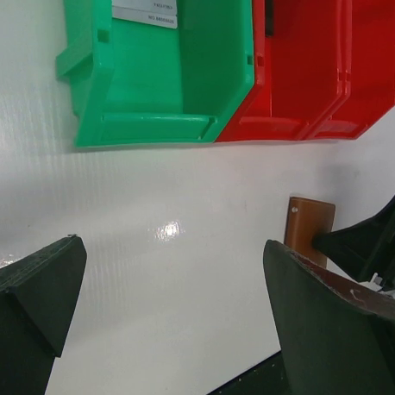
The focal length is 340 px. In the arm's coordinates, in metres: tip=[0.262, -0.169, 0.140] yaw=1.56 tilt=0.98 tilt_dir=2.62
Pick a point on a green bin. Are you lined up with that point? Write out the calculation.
Green bin: pixel (163, 100)
Spot straight below the gripper: (75, 212)
Offset right in the image ≈ 0.074 m
Offset up in the image ≈ 0.092 m
Image right, in the arm's axes = (cos(yaw), sin(yaw)) = (cos(1.56), sin(1.56)) = (0.011, 1.000)
Image up, in the arm's axes = (-sin(yaw), cos(yaw)) = (-1.000, 0.011)
Move = offset right × image right + offset up × image up = 0.074 × (0.011, 1.000) + 0.092 × (-1.000, 0.011) = (-0.091, 0.075) m
New position = tip + move = (0.262, -0.169) + (-0.091, 0.075) = (0.171, -0.094) m
Distance to move = √((-0.091)² + 0.075²) = 0.118 m
Lined up (within 0.02 m)? 0.118 ≥ 0.02, so no
